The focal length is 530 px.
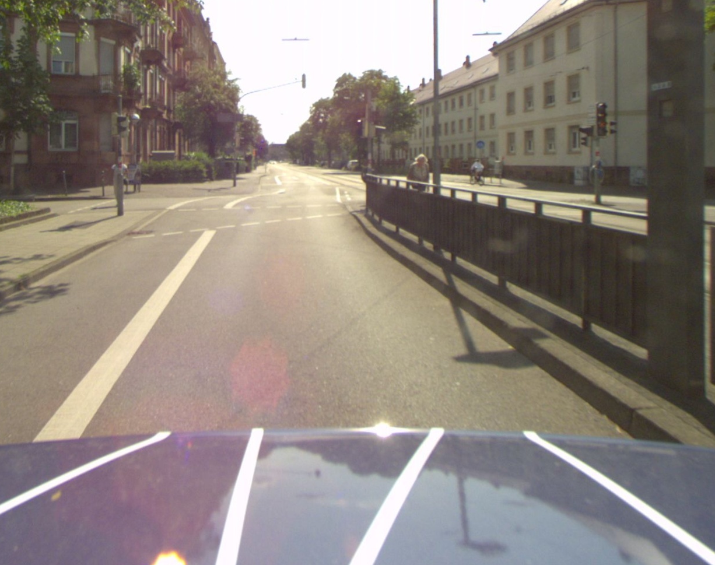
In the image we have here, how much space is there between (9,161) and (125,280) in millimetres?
19680

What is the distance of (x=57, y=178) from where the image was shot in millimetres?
22904

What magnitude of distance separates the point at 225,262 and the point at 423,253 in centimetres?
312

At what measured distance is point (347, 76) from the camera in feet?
215

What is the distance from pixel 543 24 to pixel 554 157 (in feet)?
28.0

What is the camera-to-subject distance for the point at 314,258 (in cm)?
892

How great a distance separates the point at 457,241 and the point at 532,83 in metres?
34.6

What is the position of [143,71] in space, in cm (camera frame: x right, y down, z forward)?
(-1340, -1285, 2965)

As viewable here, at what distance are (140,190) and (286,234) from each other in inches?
567

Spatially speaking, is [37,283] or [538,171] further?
[538,171]

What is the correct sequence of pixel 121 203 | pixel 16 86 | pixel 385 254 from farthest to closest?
1. pixel 16 86
2. pixel 121 203
3. pixel 385 254

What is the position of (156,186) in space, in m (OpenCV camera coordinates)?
(-10.86, -4.92, 26.74)

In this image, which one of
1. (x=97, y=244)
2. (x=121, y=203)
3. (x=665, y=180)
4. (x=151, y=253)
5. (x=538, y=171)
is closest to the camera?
(x=665, y=180)

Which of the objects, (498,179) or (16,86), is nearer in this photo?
(16,86)

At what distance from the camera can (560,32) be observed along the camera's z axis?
109 feet

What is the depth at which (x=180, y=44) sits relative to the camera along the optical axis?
39821mm

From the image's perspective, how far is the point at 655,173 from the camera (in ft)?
11.1

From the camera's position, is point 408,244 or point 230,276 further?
point 408,244

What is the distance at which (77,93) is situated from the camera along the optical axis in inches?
884

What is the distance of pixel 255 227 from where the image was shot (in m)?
12.6

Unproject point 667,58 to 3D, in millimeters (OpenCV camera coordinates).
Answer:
(1685, -1253, 3127)

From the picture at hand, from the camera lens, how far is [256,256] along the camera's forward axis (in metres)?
8.96

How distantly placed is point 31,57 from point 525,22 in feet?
116
